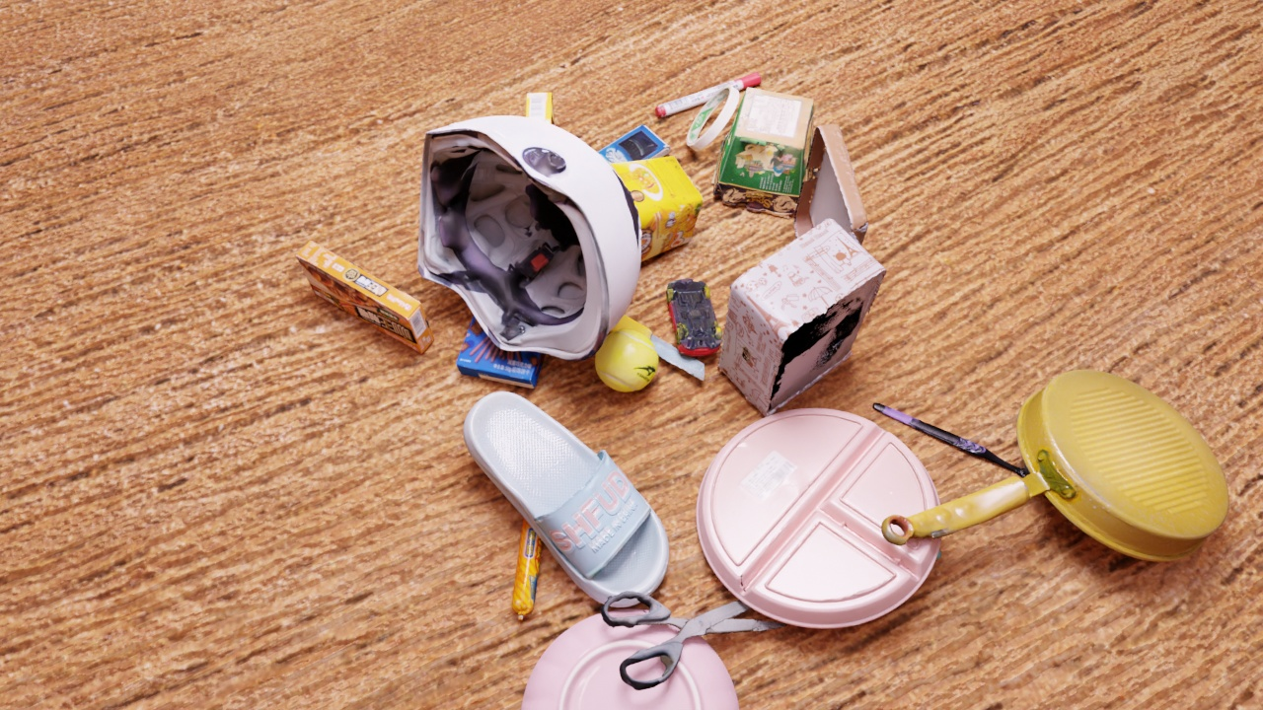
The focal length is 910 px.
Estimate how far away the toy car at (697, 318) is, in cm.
97.9
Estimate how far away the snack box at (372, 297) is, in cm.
96.8
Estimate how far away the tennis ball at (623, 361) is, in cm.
93.4
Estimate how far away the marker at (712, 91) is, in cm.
115.0
